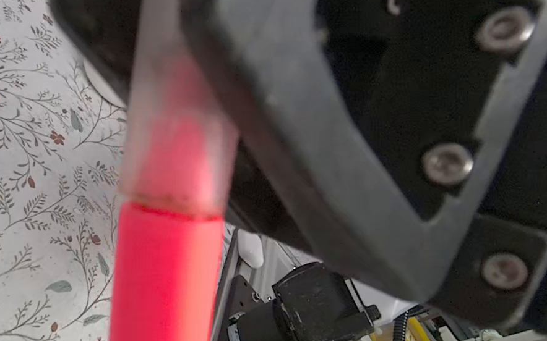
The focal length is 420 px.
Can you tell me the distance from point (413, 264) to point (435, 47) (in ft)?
0.121

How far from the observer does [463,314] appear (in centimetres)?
9.6

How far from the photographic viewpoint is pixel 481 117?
8.7 centimetres

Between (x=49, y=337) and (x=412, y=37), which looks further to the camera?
(x=49, y=337)

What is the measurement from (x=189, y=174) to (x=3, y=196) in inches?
12.91

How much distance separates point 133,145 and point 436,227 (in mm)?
59

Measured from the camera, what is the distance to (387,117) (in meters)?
0.092

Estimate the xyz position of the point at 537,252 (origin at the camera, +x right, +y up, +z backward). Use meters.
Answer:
(0.045, -0.015, -0.093)

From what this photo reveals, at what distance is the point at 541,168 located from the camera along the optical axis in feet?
0.343

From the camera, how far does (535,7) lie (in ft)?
0.286

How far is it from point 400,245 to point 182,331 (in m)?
0.043

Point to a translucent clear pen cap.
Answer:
(176, 143)

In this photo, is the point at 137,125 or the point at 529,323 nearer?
the point at 137,125

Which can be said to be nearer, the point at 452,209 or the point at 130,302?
the point at 130,302

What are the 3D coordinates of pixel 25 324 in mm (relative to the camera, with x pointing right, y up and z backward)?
(-178, -105, -260)

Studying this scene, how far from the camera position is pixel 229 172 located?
58 millimetres

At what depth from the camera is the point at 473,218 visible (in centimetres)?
9.7

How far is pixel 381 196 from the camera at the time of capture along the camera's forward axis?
75 mm
